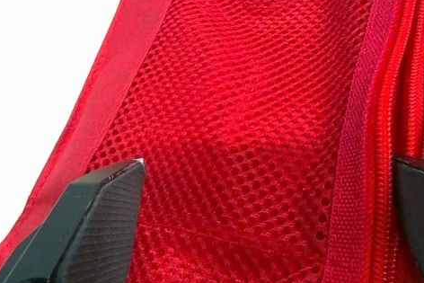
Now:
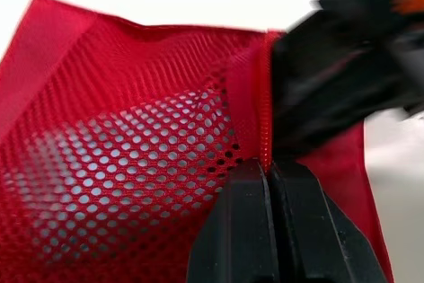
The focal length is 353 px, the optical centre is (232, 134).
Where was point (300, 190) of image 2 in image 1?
on the gripper
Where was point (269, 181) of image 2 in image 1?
on the gripper
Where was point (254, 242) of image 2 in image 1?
on the gripper
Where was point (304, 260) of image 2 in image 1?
on the gripper
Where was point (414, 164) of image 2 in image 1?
out of view
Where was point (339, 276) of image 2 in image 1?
on the gripper
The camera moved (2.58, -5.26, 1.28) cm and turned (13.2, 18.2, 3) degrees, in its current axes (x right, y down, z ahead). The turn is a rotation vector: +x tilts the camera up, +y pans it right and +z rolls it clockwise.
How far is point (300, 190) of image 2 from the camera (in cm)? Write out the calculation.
In image 1: it moves with the camera, so can't triangulate
Estimated depth ≈ 7.2 cm
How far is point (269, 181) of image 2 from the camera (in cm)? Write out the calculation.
In image 1: it moves with the camera, so can't triangulate
Estimated depth ≈ 8.3 cm
